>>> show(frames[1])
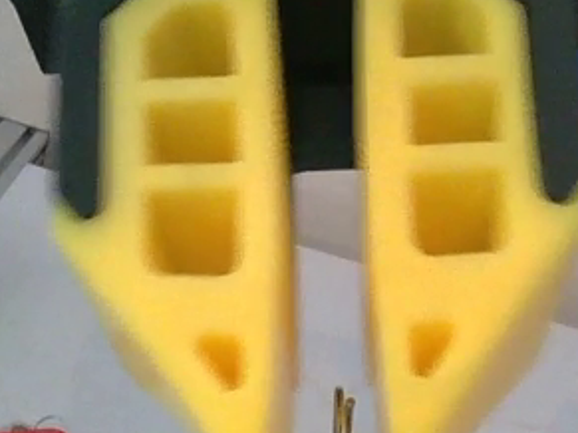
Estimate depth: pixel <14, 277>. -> 0.503m
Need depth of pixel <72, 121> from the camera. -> 0.095m
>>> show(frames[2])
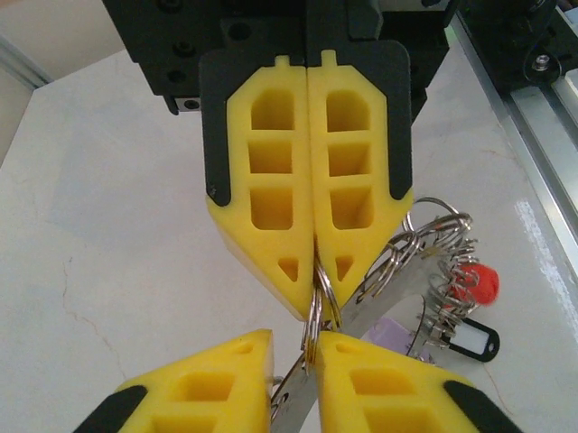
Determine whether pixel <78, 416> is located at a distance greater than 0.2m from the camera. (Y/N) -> Y
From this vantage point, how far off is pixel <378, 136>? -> 0.087m
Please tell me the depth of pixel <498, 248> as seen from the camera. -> 0.256m
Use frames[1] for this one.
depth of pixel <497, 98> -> 0.093m
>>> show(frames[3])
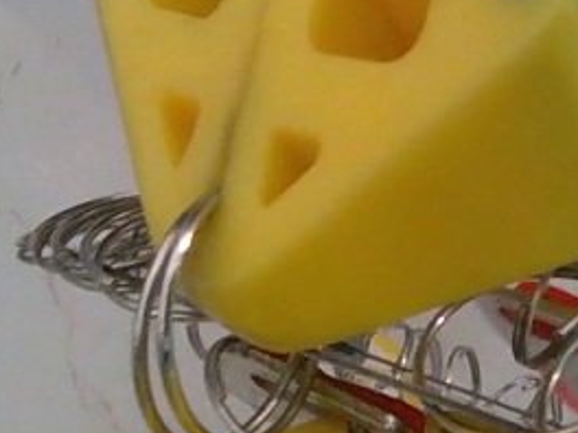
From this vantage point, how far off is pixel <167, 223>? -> 0.071m
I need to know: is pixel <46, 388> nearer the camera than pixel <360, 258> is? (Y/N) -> N
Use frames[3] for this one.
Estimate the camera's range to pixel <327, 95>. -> 0.063m
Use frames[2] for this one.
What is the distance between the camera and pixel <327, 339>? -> 0.083m
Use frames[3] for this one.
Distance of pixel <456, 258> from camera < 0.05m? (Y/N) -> N
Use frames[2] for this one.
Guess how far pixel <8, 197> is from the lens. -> 0.541m
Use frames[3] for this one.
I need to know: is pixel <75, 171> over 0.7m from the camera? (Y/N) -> N
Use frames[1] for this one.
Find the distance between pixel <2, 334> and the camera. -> 0.449m
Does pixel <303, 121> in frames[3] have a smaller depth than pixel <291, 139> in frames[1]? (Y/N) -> Y
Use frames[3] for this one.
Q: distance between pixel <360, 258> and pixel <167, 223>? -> 0.016m
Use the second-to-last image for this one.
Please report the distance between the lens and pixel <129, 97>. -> 0.542m
